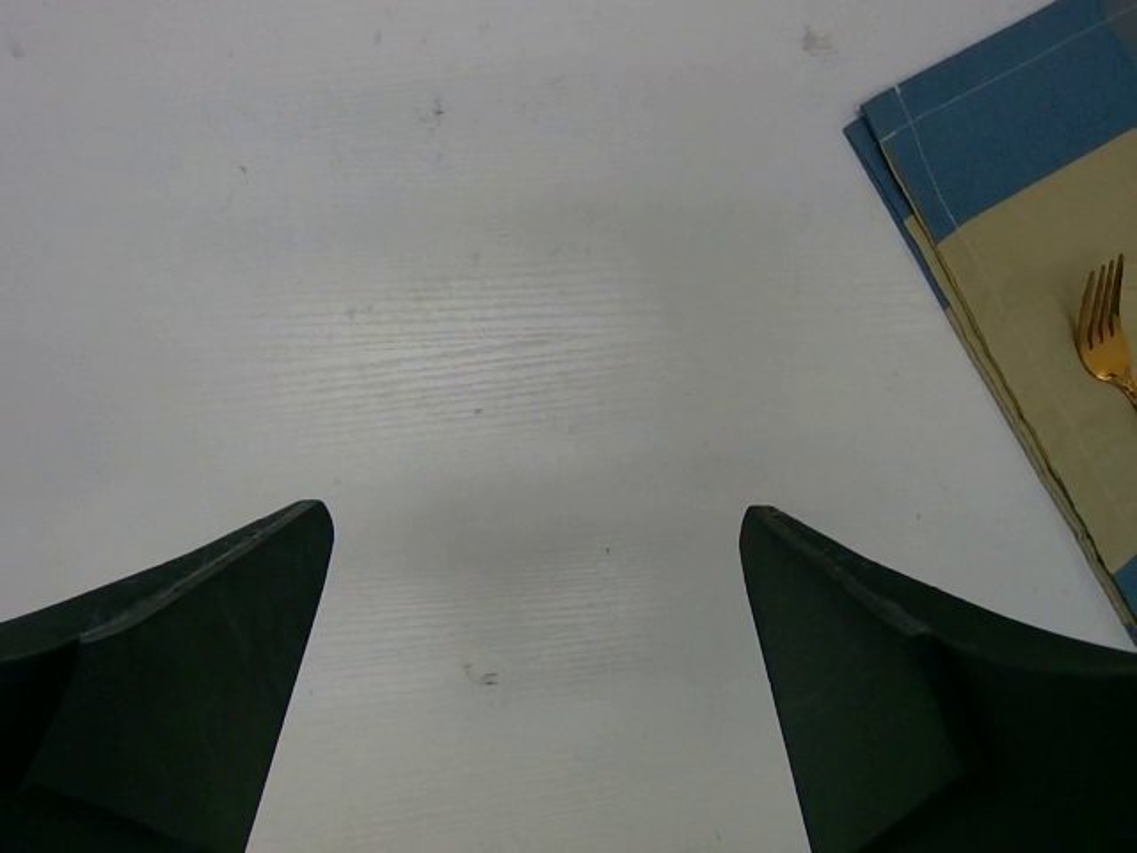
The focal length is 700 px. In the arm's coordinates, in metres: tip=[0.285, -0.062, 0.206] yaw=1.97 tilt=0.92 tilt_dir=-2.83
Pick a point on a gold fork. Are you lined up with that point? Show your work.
Gold fork: pixel (1104, 347)
Going straight down, the gripper lands at: (507, 486)
Error right in the picture ≈ 0.306 m
Error up in the picture ≈ 0.071 m
Picture right, in the arm's axes = (cos(yaw), sin(yaw)) = (cos(1.97), sin(1.97)) = (-0.389, 0.921)
Picture up, in the arm's axes = (-sin(yaw), cos(yaw)) = (-0.921, -0.389)
Move = error right · picture right + error up · picture up = 0.306 · (-0.389, 0.921) + 0.071 · (-0.921, -0.389) = (-0.184, 0.254) m
Target = tip + move = (0.285, -0.062) + (-0.184, 0.254) = (0.101, 0.192) m
Distance to move = √((-0.184)² + 0.254²) = 0.314 m
Lined up (within 0.02 m)? 0.314 ≥ 0.02, so no
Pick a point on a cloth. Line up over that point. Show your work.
Cloth: pixel (997, 155)
Going straight down, the gripper lands at: (507, 486)
Error right in the picture ≈ 0.248 m
Error up in the picture ≈ 0.169 m
Picture right, in the arm's axes = (cos(yaw), sin(yaw)) = (cos(1.97), sin(1.97)) = (-0.389, 0.921)
Picture up, in the arm's axes = (-sin(yaw), cos(yaw)) = (-0.921, -0.389)
Move = error right · picture right + error up · picture up = 0.248 · (-0.389, 0.921) + 0.169 · (-0.921, -0.389) = (-0.252, 0.163) m
Target = tip + move = (0.285, -0.062) + (-0.252, 0.163) = (0.033, 0.101) m
Distance to move = √((-0.252)² + 0.163²) = 0.300 m
Already lined up (within 0.02 m)? 0.300 ≥ 0.02, so no
